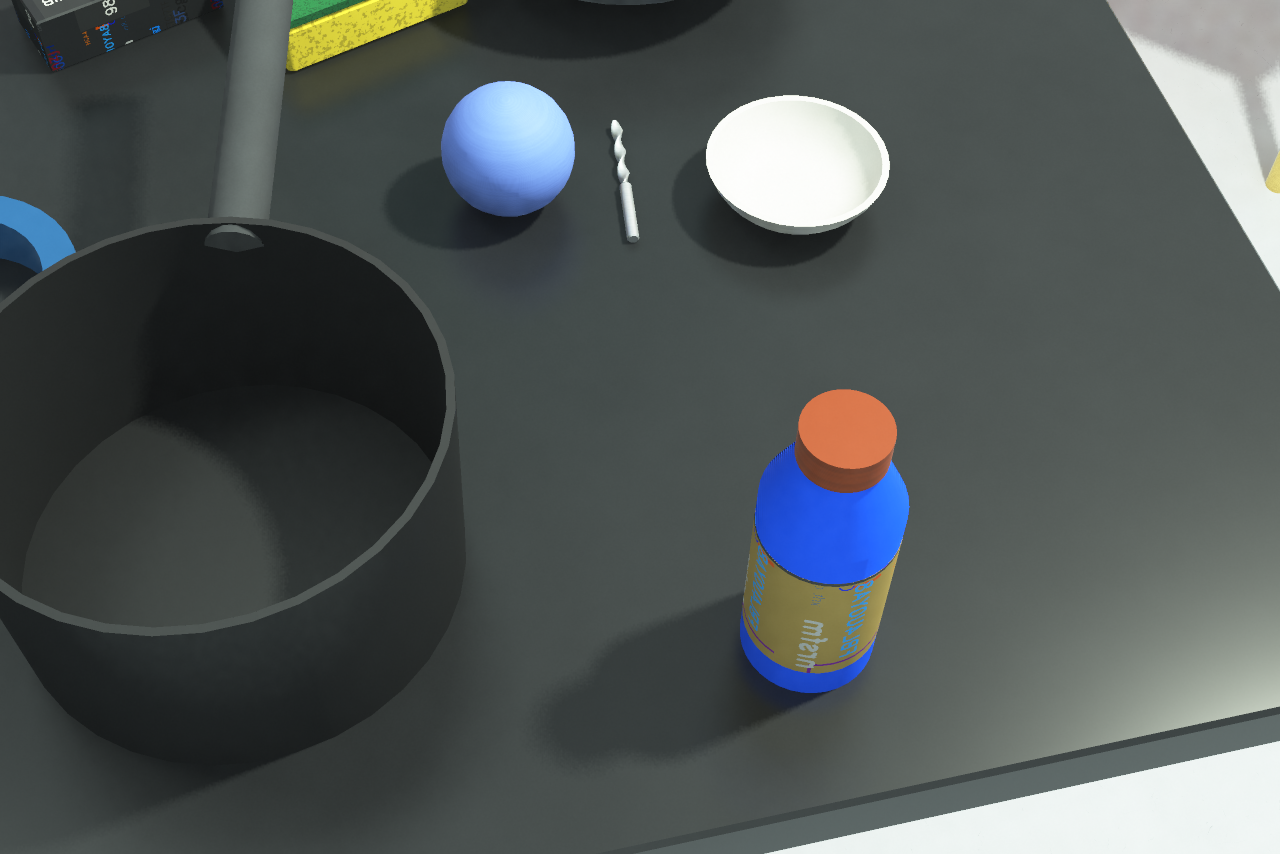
Input: How big is the depth gap between pixel x=358, y=554 and the bottle at pixel x=824, y=545 (inches)?
Output: 3.9 in.
Input: quick q: the pot at pixel x=227, y=465 under 20 in from the cam? True or false?
Output: False.
Input: Give the depth of the ball at pixel x=507, y=148 relative to the camera. Report lengths in inches.
Output: 27.2 in.
Input: what is distance of pixel x=477, y=534 to the camera
Report lengths in inches.
Output: 25.1 in.
Input: how far is it the bottle at pixel x=824, y=545 to the ball at pixel x=507, y=148
Report lengths in inches.
Output: 9.8 in.
Input: What's the straight distance from the pot at pixel x=227, y=465 over to pixel x=477, y=534 (inches)?
Output: 4.0 in.
Input: i need the depth for pixel x=783, y=105
Report lengths in inches.
Output: 29.5 in.
